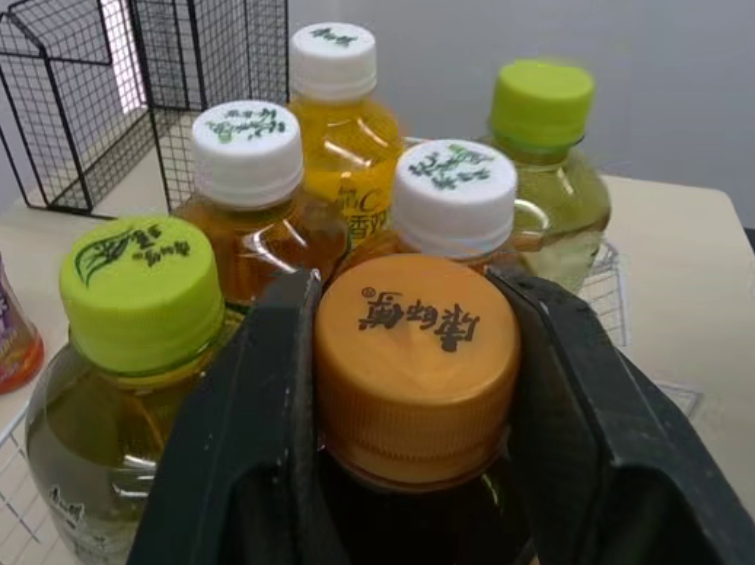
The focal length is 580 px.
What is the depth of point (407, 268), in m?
0.092
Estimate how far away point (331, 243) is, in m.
0.172
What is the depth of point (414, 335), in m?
0.080
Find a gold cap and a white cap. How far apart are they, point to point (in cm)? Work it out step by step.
Gold cap: at (417, 335), depth ~ 8.0 cm
White cap: at (454, 185), depth ~ 13.2 cm
Difference across the image ~ 2.8 cm
Depth difference = 13.2 - 8.0 = 5.2 cm
Distance = sqrt(difference across the image**2 + depth difference**2) = sqrt(2.8**2 + 5.2**2) = 5.9 cm
